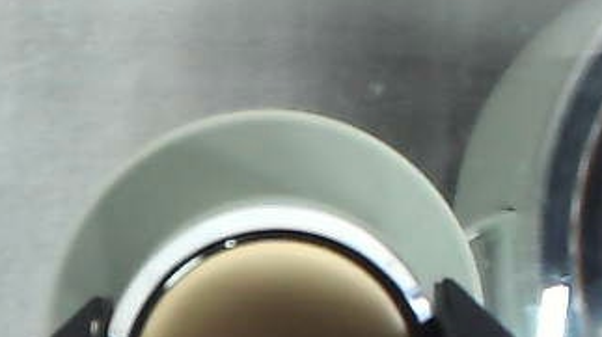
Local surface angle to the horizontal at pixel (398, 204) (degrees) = 40
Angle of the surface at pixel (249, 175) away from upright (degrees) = 56
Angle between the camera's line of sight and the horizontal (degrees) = 84
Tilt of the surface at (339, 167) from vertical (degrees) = 61
